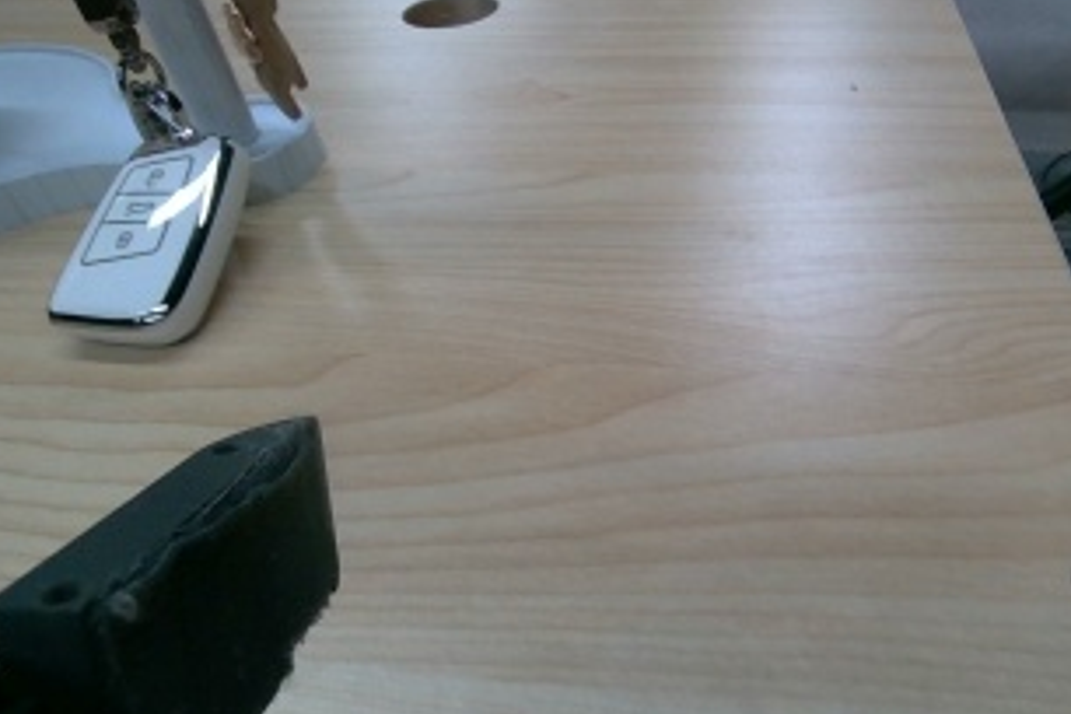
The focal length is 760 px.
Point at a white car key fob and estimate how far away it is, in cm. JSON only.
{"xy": [134, 285], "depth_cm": 20.5}
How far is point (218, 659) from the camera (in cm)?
6.6
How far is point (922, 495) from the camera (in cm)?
16.7
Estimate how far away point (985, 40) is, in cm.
189.8
